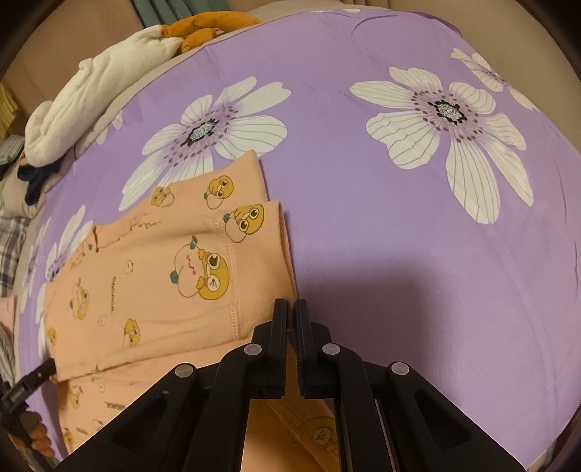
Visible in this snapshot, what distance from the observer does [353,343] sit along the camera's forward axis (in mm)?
106

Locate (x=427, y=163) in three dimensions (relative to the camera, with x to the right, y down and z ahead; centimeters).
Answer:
(10.7, -6.8, 14.2)

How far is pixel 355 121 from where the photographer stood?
0.583 ft

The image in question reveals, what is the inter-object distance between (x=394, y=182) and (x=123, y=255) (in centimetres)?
22.9

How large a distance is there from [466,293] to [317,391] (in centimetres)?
10.3

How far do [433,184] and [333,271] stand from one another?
100 millimetres

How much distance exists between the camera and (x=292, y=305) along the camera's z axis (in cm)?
11.6

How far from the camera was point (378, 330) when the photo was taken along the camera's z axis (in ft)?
0.347

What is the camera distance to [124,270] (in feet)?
0.506

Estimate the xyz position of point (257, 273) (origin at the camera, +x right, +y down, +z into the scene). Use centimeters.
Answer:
(-1.8, 1.4, 12.6)

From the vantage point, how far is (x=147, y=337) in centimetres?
12.4

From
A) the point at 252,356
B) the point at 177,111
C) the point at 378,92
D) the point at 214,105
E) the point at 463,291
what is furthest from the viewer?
the point at 177,111

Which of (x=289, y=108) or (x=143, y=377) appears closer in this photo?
(x=143, y=377)

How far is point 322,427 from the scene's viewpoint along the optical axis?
3.32 inches

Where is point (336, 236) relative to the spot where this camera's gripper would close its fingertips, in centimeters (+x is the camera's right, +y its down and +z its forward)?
(2.7, -4.4, 0.4)

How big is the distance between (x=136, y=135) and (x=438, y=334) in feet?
1.587

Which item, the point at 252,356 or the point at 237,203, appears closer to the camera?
the point at 252,356

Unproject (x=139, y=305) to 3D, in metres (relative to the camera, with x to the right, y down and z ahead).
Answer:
(-0.113, 0.042, 0.138)

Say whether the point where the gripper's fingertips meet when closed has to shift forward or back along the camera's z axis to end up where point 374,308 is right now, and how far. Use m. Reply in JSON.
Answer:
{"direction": "back", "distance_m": 0.018}

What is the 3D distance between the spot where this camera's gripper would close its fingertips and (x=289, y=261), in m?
0.030

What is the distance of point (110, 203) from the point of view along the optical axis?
0.225 m

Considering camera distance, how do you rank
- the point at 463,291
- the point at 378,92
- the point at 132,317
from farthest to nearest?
the point at 378,92 → the point at 132,317 → the point at 463,291

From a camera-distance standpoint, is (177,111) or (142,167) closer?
(142,167)

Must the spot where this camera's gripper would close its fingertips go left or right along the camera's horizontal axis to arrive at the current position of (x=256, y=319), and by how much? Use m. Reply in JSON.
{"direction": "left", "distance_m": 0.019}

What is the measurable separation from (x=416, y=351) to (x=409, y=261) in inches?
2.01

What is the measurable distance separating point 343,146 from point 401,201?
6.8cm

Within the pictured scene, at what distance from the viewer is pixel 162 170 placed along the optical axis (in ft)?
0.710
